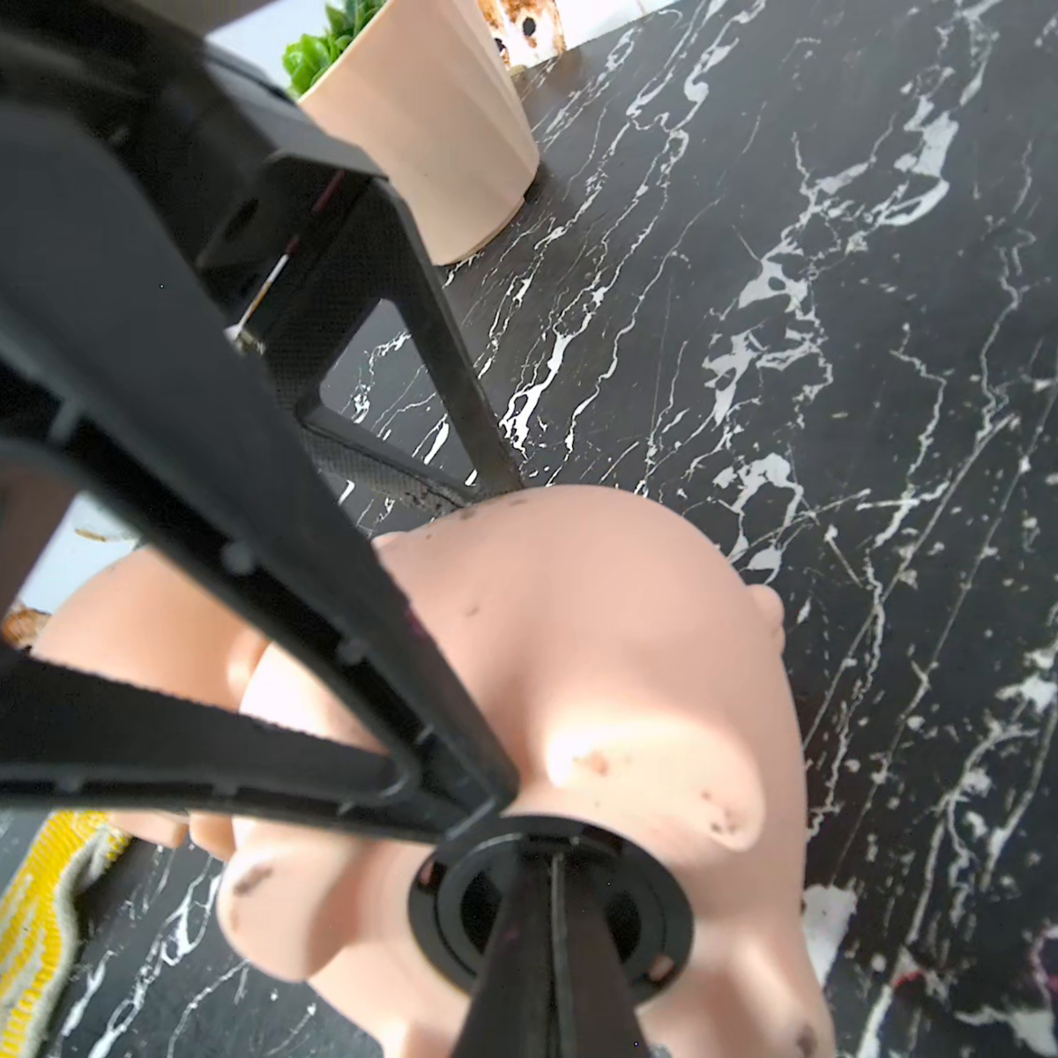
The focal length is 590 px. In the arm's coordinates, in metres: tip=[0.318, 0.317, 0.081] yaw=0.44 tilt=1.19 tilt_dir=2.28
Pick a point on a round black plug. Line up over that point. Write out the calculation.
Round black plug: at (444, 903)
Where the gripper would land: (561, 874)
Gap right in the picture: about -0.013 m
Gap up in the picture: about -0.005 m
Picture right, in the arm's axes = (cos(yaw), sin(yaw)) = (cos(0.44), sin(0.44)) = (0.905, 0.426)
Picture up, in the arm's axes = (-sin(yaw), cos(yaw)) = (-0.426, 0.905)
Move = gap right * picture right + gap up * picture up = -0.013 * (0.905, 0.426) + (-0.005) * (-0.426, 0.905) = (-0.010, -0.010) m
Target = tip + move = (0.318, 0.317) + (-0.010, -0.010) = (0.308, 0.307) m
Length of the move = sqrt((-0.010)^2 + (-0.010)^2) = 0.014 m
Lined up to begin with (within 0.02 m)? 0.014 < 0.02, so yes
